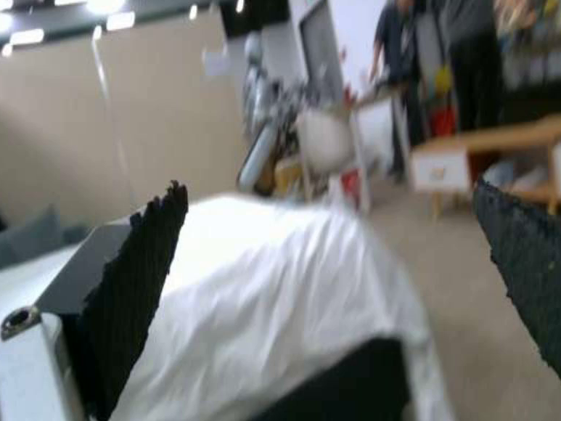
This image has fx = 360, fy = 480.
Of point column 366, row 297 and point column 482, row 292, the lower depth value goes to point column 366, row 297.
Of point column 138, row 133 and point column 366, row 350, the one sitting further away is point column 138, row 133.
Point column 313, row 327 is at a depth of 675 millimeters.
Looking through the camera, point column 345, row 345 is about 689 millimeters away.
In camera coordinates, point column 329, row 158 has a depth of 3050 millimeters.
